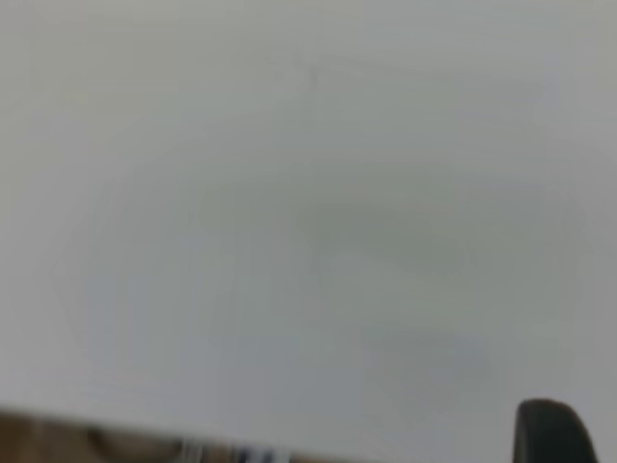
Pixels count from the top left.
measured depth of pixel [75, 116]: 56.1 centimetres
pixel [333, 253] distance from viewpoint: 50.8 centimetres
pixel [614, 390] depth from viewpoint: 46.1 centimetres
range to pixel [276, 224]: 51.9 centimetres
estimated depth of pixel [316, 93]: 55.7 centimetres
pixel [373, 364]-to-pixel [168, 35] depth gap: 10.7 centimetres
